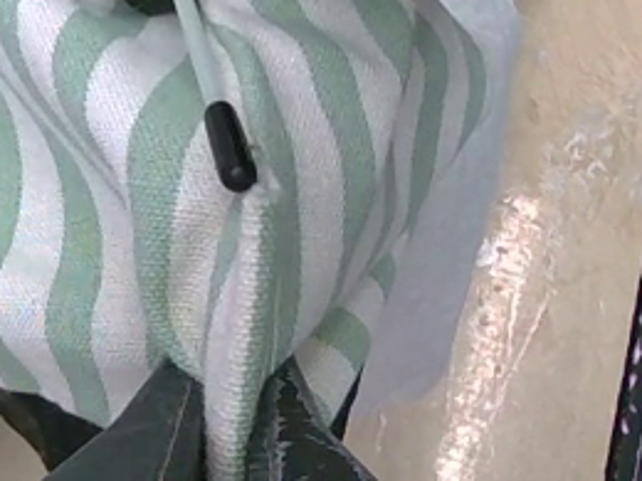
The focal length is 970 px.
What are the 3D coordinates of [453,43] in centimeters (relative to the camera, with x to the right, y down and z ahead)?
(2.4, -3.6, 17.4)

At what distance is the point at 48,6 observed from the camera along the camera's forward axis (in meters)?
0.145

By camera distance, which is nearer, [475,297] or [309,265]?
[309,265]

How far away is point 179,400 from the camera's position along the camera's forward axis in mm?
117

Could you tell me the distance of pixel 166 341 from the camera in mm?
129

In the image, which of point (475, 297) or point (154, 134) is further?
point (475, 297)

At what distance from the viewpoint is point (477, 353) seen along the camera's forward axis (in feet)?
1.404

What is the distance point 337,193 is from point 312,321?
19 mm

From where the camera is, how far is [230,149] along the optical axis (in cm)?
11.9

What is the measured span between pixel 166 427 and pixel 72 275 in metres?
0.051

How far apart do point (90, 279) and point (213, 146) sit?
4.0 cm

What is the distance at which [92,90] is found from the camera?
13.5 centimetres

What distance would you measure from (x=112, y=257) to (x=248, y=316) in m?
0.038

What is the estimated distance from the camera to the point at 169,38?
0.482ft

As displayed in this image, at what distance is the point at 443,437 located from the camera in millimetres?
414

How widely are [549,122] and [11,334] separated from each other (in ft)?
1.187

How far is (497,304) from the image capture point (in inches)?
17.19

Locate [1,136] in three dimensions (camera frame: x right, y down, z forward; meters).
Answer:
(-0.055, -0.018, 0.164)

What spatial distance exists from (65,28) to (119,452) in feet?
0.232

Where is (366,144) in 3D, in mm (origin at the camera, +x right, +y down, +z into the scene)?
(6, -14, 139)
